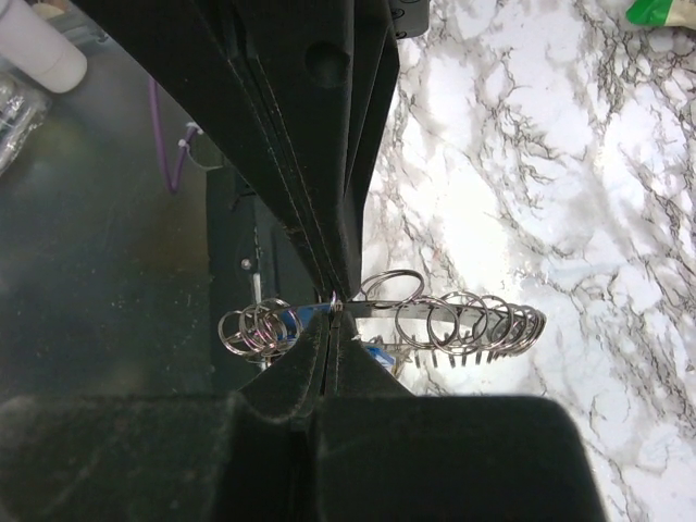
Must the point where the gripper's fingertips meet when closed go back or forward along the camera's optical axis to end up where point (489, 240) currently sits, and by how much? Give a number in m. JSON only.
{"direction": "forward", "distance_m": 0.272}

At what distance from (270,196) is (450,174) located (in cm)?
37.7

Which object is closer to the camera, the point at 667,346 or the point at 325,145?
the point at 325,145

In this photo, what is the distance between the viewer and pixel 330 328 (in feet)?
0.41

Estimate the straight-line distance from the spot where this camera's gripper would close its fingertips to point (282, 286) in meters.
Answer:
0.32

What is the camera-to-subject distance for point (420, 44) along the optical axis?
20.17 inches

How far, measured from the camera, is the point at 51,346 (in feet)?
1.69

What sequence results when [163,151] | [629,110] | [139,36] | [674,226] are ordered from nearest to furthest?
[139,36] → [674,226] → [629,110] → [163,151]

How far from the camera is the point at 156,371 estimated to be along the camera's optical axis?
1.541 ft

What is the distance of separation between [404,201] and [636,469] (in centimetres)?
31.1

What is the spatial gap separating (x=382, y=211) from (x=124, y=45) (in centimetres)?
39.3

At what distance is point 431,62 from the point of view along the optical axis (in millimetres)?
501

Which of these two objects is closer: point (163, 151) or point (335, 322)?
point (335, 322)

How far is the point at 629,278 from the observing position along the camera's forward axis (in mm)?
379

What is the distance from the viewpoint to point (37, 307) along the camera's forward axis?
0.54 metres

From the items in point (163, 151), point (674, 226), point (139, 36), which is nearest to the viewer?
point (139, 36)

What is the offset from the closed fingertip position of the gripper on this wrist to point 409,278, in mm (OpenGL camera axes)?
(65, 4, -282)

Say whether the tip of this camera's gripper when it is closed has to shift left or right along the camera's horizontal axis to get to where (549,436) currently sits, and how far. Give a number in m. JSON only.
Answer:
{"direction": "right", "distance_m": 0.021}

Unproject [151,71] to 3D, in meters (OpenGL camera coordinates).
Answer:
(-0.037, 0.036, -0.079)

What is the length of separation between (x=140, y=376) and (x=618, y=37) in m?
0.64

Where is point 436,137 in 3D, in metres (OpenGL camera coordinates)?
(0.094, 0.138, -0.469)

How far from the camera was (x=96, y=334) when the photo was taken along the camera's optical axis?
504 millimetres

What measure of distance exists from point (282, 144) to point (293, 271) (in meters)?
0.38

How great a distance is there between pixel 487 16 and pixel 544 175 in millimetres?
218

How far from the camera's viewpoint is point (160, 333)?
48.2cm

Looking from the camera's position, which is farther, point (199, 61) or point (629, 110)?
point (629, 110)

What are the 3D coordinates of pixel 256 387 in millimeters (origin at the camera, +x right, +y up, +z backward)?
(-18, -24, -83)
